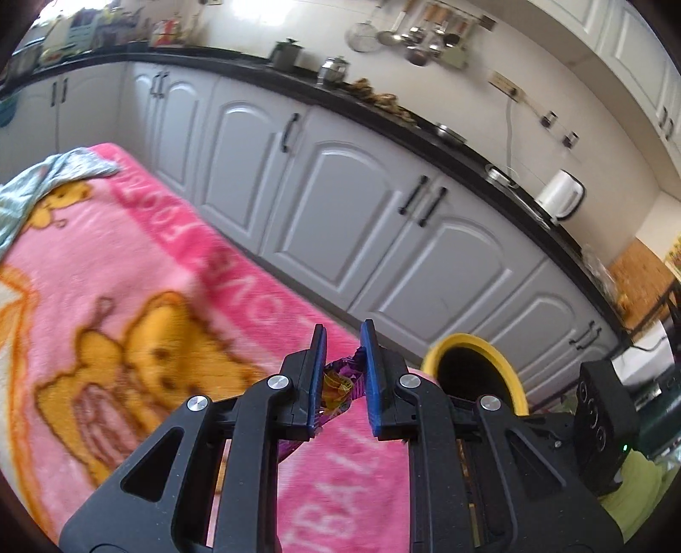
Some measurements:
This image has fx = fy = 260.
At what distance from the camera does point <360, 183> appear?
It's about 70 cm away.
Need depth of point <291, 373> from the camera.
Point <291, 373> sits about 8 cm away.
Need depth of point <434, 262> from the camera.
The camera is 74 cm from point <434, 262>.
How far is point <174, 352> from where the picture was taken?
19 cm.
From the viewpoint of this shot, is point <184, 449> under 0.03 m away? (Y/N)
N
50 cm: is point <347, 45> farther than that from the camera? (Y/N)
Y
